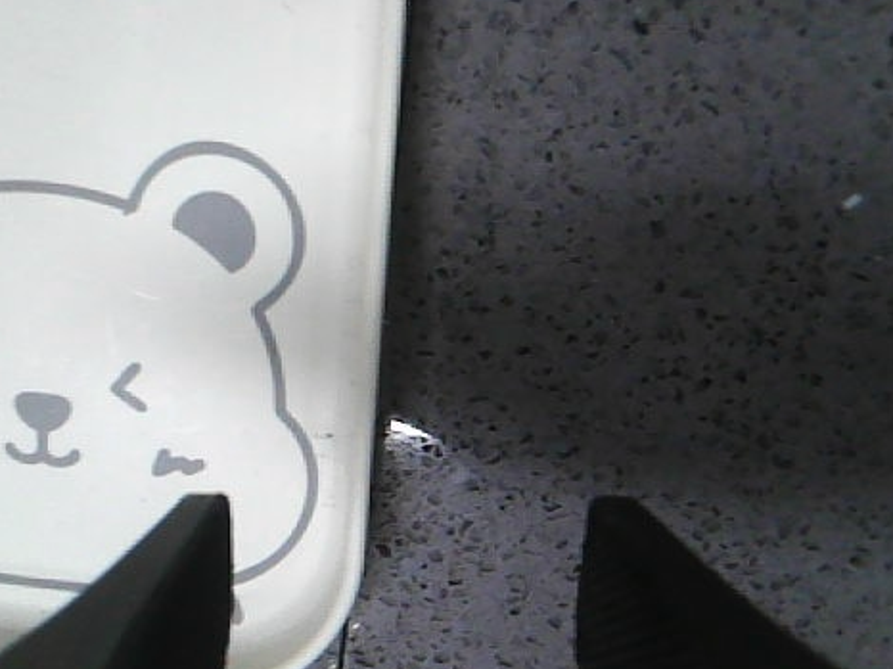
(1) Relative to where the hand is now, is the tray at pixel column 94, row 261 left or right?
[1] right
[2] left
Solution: 2
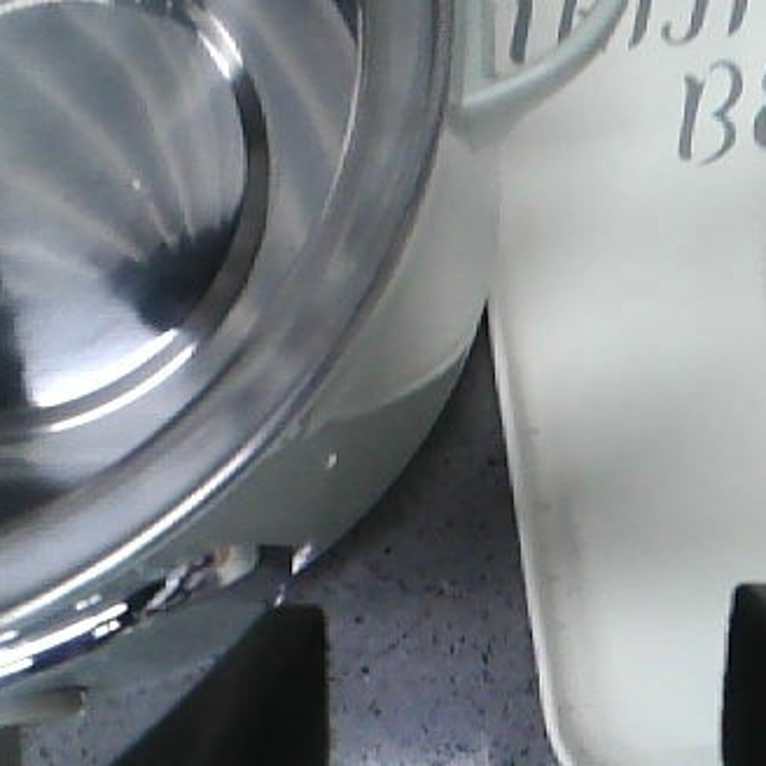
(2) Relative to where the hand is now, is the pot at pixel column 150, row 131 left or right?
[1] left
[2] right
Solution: 1
